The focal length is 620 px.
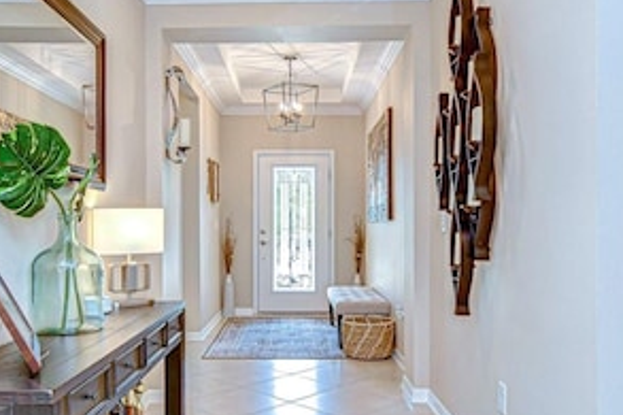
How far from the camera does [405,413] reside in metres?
3.71

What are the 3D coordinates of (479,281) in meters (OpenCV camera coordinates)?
(0.74, 0.33, 2.79)

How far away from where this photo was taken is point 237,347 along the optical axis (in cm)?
564

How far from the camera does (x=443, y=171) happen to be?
3299 mm

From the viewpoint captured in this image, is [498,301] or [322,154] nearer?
[498,301]

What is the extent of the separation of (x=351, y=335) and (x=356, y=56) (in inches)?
94.2

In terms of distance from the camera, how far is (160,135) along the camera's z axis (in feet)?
12.6

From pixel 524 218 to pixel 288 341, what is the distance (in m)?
4.00

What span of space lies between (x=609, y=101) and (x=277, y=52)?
3.94 metres

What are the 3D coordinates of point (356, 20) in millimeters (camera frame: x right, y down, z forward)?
(271, -1152, 3834)

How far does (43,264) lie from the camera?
204 centimetres

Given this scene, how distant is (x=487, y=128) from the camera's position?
8.05 ft

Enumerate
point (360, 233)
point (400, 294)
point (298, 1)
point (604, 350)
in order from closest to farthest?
point (604, 350)
point (298, 1)
point (400, 294)
point (360, 233)

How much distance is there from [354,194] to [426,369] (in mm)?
4068

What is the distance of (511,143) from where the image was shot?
7.78 feet

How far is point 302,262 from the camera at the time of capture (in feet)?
25.4

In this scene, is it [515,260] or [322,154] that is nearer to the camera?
[515,260]

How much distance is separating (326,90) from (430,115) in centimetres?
335

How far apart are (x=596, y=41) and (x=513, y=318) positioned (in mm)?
1089

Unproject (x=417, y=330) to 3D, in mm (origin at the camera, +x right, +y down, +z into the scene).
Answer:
(653, 760, 3887)

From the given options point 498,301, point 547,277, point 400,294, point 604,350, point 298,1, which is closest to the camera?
point 604,350

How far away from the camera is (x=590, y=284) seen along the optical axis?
177 cm

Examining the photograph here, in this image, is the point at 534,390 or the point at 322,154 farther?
the point at 322,154
